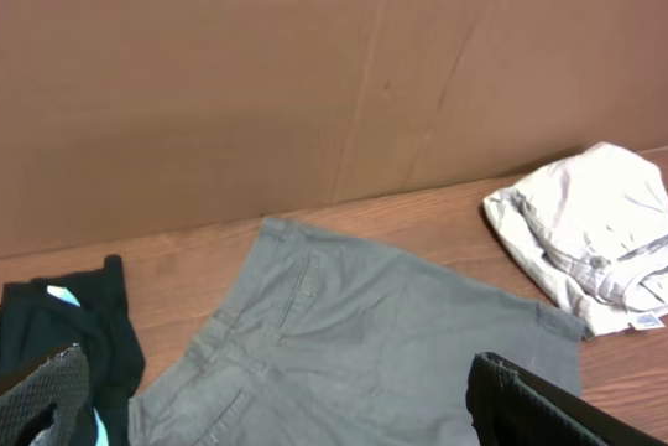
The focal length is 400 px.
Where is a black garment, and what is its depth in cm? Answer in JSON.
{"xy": [40, 322], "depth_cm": 57.3}
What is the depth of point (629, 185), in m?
0.655
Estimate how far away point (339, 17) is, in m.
0.431
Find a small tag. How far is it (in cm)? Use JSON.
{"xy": [645, 321], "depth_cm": 58.5}
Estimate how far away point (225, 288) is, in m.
0.640
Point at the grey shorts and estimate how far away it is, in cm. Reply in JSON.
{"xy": [343, 336], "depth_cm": 59.7}
